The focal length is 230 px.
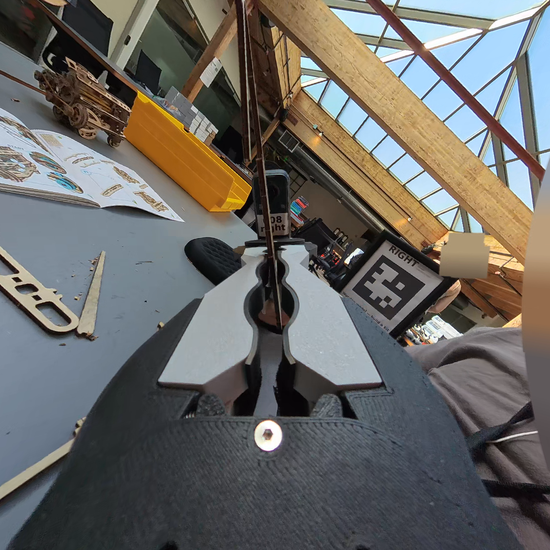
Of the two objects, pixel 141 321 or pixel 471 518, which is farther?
pixel 141 321

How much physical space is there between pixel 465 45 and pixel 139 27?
610.8cm

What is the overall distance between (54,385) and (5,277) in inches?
2.93

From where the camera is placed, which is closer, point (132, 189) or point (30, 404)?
point (30, 404)

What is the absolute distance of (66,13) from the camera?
1880 mm

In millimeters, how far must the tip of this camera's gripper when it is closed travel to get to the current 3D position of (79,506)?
129

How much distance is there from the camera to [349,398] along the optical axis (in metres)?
0.061

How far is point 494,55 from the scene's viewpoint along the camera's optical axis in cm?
448.4

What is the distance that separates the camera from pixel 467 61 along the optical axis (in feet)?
15.197

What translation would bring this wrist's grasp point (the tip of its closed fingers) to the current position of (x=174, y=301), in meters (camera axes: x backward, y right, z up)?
(-0.079, -0.100, -0.041)

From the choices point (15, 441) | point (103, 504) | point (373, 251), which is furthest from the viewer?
point (373, 251)

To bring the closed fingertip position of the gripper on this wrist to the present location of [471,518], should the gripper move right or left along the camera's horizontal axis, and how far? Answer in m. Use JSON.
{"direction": "right", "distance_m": 0.036}

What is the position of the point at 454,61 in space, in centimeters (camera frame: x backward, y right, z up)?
(-468.0, 364.0, 433.1)

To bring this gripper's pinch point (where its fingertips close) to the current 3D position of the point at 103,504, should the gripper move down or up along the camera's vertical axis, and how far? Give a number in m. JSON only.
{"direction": "down", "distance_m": 0.055}

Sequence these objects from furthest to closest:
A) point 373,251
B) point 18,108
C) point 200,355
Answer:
point 373,251, point 18,108, point 200,355

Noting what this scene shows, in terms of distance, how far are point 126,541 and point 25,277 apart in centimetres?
17.4

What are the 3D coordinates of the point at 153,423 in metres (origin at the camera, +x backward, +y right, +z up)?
(-0.056, -0.029, -0.036)

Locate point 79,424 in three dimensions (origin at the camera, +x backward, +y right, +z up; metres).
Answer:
(-0.110, -0.093, -0.072)

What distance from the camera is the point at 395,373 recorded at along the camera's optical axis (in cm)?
6.7

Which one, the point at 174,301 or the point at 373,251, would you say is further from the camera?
the point at 373,251

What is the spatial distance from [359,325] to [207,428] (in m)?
0.057

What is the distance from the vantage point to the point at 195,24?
4.611m

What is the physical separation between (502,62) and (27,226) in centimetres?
750.8

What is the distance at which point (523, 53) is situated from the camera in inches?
163.45

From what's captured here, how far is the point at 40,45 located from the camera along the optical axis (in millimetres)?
3257

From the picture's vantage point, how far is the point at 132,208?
0.315 meters

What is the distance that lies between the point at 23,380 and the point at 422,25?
731.5 cm
